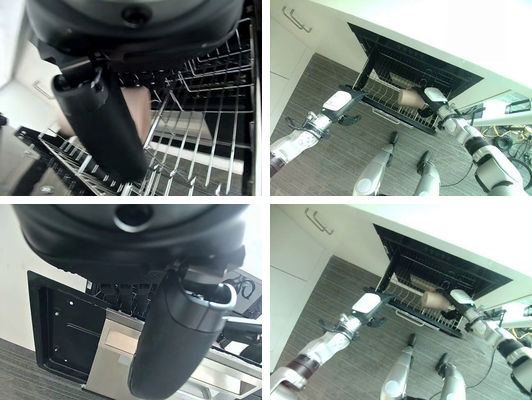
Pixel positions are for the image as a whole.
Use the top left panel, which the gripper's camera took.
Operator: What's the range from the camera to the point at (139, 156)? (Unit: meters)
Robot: 0.086 m
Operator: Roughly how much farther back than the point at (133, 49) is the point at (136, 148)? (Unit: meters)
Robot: 0.033 m
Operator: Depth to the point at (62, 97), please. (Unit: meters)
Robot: 0.052 m
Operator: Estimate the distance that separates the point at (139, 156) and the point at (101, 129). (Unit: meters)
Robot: 0.039 m
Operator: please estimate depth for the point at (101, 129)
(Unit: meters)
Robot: 0.063 m
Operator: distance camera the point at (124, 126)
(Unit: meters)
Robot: 0.070 m
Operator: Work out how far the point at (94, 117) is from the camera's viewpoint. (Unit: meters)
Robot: 0.059 m
